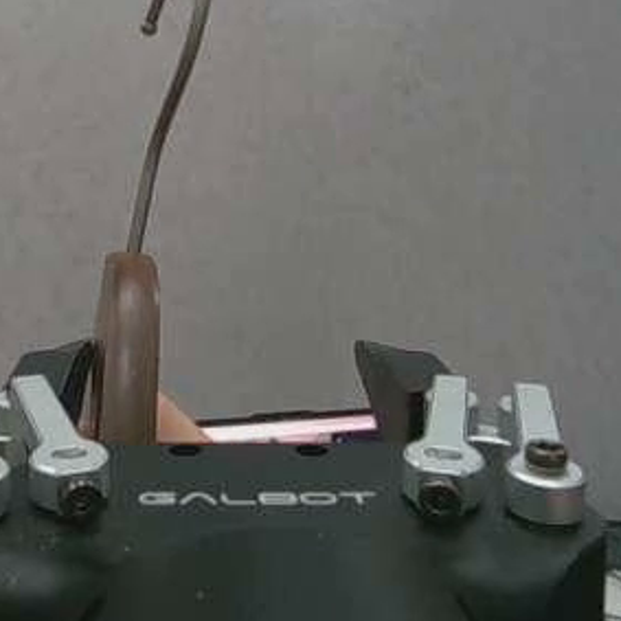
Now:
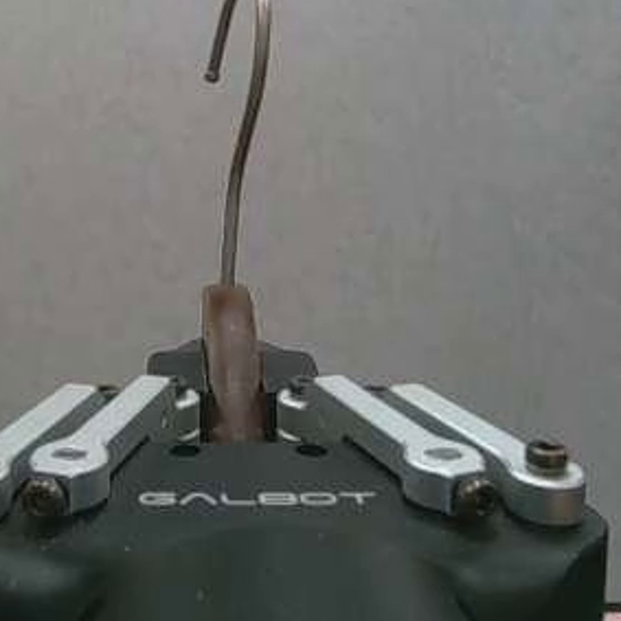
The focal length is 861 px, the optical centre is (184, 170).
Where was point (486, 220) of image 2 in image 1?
[291, 103]
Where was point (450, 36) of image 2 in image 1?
out of view
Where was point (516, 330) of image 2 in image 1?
[310, 197]
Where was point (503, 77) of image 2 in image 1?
out of view
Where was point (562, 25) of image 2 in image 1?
out of view
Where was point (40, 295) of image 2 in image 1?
out of view
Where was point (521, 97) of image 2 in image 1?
out of view
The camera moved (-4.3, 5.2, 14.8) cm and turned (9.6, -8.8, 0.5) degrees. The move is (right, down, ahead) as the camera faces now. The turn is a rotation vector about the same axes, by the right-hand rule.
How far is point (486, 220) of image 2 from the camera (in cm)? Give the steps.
Same point in image 1: (291, 103)
Lens distortion: small
Without the rotation = (291, 103) rotated by (-9.6, 8.8, -0.5) degrees = (429, 247)
Shift in x = 429 - 486 = -57 px
Pixels from centre = 429 - 184 = 245 px
Depth = (focal length · move right - pixels from centre · move ahead) / shift = (861 · (-4.3) - 245 · 14.8) / (-57) = (-3702.3 - 3626) / (-57) = -7328.3 / (-57) = 128.6 cm
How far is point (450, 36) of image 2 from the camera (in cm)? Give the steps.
Same point in image 1: out of view, so can't triangulate
Depth by eye ≈ 138.7 cm
